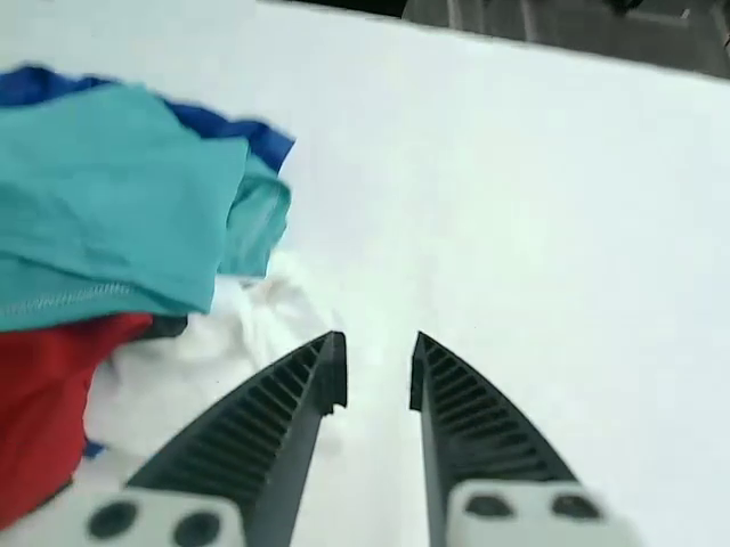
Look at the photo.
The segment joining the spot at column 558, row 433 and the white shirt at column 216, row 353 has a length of 22.7 centimetres.
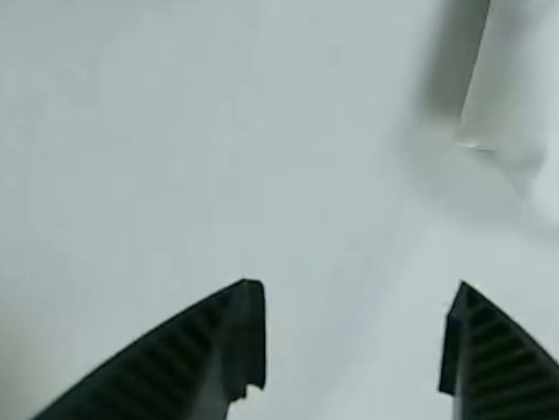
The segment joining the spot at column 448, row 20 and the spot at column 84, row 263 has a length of 14.1 centimetres.
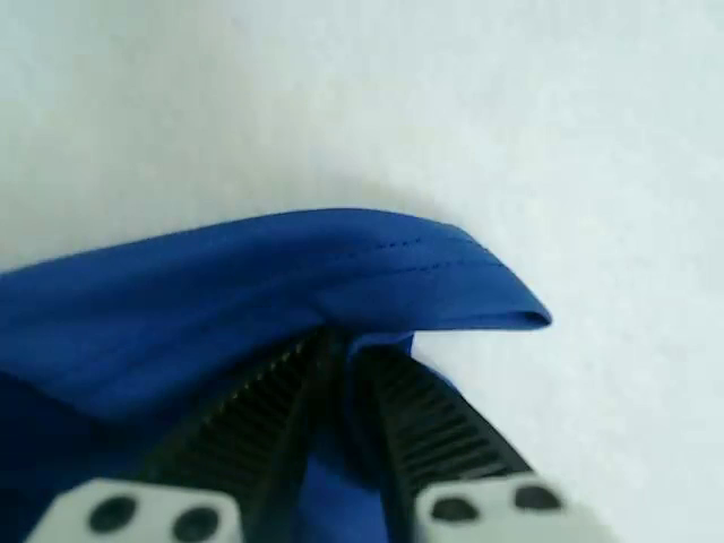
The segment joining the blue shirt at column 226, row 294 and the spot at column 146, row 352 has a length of 2.2 centimetres.
